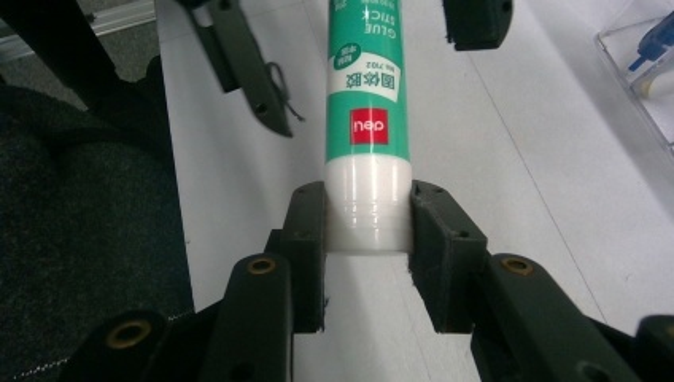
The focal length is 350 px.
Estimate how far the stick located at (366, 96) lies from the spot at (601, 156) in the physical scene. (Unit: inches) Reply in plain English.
Between the spot at (601, 156) and the stick located at (366, 96), the distance is 7.3 inches.

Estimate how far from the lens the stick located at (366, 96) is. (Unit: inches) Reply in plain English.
Judging by eye, the stick located at (366, 96) is 3.3 inches from the camera.

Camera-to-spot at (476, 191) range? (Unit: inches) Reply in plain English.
The estimated depth of the spot at (476, 191) from the camera is 7.7 inches.

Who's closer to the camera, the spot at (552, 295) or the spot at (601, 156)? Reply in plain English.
Of the spot at (552, 295) and the spot at (601, 156), the one in front from the camera's view is the spot at (552, 295).

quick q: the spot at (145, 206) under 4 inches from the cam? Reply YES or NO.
NO.

